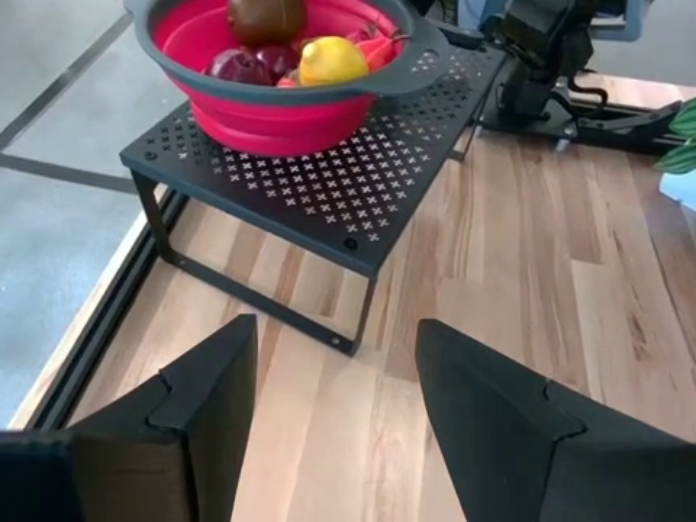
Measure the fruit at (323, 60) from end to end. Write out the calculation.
True size ≈ 4.0 cm
Edge pixels: (300, 63), (363, 55)
Size in the image = √((363 − 300)² + (63 − 55)²) = 64 px
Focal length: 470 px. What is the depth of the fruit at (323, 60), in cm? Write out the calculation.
Depth = focal length × true size / size in the image = 470 × 4.0 / 64 = 29.4 cm
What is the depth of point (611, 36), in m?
0.544
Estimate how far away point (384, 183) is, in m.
0.348
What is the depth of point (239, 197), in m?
0.335
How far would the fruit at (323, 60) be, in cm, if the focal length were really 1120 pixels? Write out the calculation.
Depth = focal length × true size / size in the image = 1120 × 4.0 / 64 = 70.0 cm
